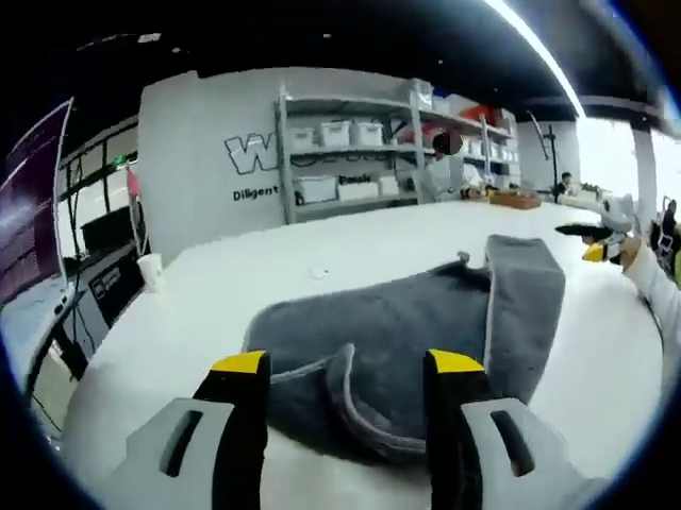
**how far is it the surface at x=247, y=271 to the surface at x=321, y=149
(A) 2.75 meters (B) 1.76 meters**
B

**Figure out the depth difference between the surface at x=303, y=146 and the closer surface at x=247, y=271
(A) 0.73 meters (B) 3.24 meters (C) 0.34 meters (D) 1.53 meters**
D

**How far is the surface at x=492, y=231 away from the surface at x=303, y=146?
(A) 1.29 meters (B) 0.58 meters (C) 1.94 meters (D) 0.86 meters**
C

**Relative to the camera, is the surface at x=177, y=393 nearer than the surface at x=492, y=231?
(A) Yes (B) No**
A

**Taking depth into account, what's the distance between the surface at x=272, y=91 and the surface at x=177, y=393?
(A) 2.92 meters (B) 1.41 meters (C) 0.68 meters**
A

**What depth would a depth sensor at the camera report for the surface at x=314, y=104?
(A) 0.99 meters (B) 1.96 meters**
B

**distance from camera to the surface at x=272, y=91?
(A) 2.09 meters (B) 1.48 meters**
A

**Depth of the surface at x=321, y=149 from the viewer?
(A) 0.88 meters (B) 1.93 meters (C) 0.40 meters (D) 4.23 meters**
B

